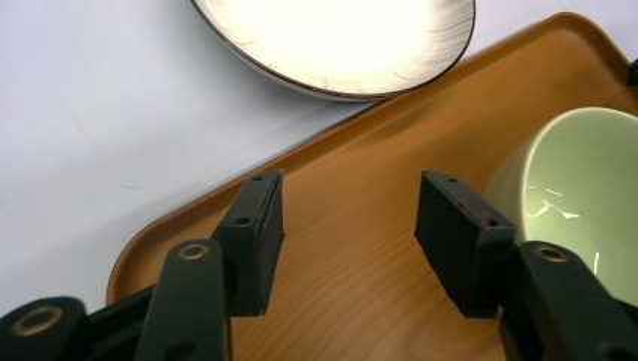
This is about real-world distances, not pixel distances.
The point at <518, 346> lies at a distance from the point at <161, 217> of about fourteen centimetres.
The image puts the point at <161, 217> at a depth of fifteen centimetres.
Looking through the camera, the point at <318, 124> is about nineteen centimetres away.
